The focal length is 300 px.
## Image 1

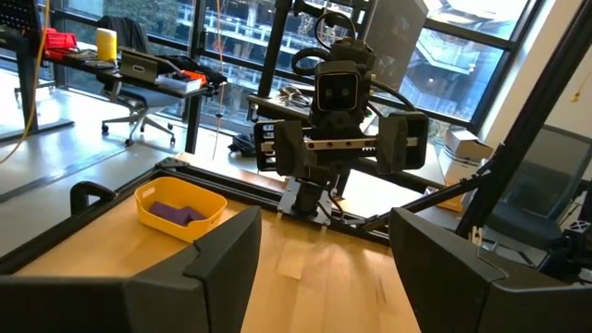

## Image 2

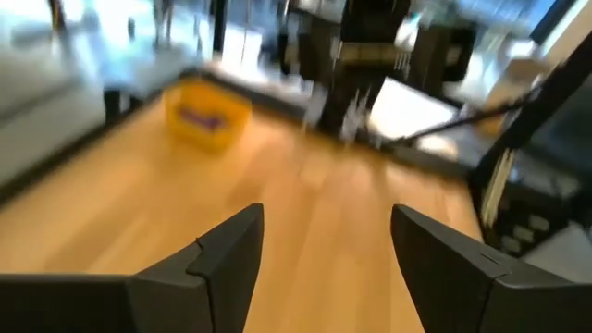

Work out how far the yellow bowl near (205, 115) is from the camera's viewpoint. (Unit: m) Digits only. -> 0.61
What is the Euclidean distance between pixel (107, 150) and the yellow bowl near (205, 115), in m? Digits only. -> 0.19
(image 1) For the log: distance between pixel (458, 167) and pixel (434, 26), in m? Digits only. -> 1.51
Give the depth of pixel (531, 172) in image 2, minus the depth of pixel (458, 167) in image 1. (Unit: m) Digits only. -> -2.41
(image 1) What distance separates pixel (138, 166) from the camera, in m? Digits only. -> 2.63
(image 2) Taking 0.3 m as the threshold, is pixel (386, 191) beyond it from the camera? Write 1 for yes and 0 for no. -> 1
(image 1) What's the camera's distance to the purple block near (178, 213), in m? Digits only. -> 0.58
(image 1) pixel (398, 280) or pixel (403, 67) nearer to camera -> pixel (398, 280)
